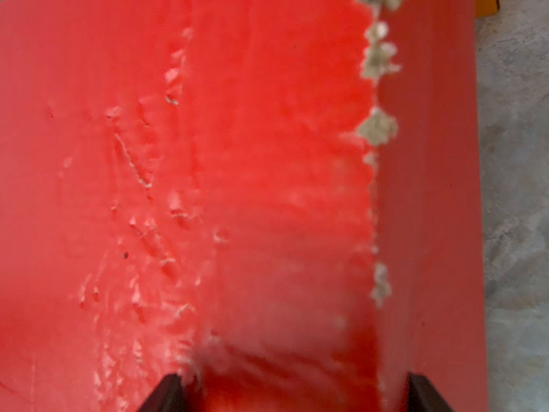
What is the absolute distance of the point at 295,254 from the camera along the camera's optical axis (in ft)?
0.249

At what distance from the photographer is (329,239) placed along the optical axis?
2.79 inches

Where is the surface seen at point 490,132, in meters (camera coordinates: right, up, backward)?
(0.134, 0.042, -0.216)

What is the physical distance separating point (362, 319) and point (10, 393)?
0.586 ft

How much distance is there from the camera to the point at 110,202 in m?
0.115

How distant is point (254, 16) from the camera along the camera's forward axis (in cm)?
7.1

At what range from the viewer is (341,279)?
7.1 cm

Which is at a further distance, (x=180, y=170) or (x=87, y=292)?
(x=87, y=292)

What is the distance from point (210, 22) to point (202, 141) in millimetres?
24

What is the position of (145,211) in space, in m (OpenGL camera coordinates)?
(-0.035, -0.001, -0.105)

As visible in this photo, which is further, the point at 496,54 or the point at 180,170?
the point at 496,54

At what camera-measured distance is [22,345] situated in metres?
0.167

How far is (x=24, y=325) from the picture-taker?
16.3 centimetres

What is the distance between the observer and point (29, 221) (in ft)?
0.500

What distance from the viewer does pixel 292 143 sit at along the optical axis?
0.071 metres

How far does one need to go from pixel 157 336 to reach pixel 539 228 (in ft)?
0.676

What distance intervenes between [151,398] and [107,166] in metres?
0.064

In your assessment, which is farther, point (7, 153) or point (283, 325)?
point (7, 153)

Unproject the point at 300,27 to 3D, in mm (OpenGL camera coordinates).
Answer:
(5, 30, -65)

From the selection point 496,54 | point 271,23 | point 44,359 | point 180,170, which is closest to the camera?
point 271,23

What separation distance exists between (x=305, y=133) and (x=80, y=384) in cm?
12.2

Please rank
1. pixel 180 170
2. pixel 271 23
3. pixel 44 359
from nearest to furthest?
1. pixel 271 23
2. pixel 180 170
3. pixel 44 359

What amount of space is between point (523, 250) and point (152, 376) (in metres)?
0.202
